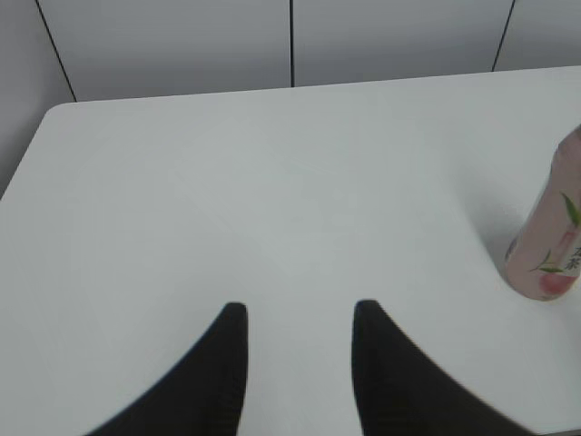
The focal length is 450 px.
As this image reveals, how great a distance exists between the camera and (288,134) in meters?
0.661

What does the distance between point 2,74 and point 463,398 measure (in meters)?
0.714

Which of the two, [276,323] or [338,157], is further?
[338,157]

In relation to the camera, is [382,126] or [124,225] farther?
[382,126]

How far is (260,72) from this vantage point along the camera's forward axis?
79.4 cm

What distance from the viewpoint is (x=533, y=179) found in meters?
0.571

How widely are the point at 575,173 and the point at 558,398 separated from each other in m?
0.186

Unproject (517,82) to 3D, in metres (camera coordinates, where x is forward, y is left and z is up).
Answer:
(0.751, -0.379, 0.201)

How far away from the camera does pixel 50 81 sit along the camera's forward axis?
0.728 m

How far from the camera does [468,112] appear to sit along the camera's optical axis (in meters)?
0.689

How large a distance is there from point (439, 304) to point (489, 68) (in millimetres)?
564

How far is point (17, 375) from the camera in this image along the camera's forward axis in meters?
0.399

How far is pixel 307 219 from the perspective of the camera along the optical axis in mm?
531

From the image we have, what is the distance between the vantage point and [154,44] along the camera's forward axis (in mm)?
747

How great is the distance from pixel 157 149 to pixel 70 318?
0.276 metres

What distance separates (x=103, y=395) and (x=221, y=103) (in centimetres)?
48.0

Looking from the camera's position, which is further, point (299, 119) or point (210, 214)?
point (299, 119)

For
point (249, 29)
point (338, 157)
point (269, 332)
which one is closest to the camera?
point (269, 332)

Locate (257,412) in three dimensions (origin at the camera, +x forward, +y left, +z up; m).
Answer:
(0.370, 0.027, -0.173)

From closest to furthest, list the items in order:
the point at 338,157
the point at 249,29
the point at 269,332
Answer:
the point at 269,332
the point at 338,157
the point at 249,29

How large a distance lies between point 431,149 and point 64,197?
49.0cm

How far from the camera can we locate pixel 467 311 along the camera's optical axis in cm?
43.5

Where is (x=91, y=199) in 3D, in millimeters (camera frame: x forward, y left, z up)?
(566, 250, 4)
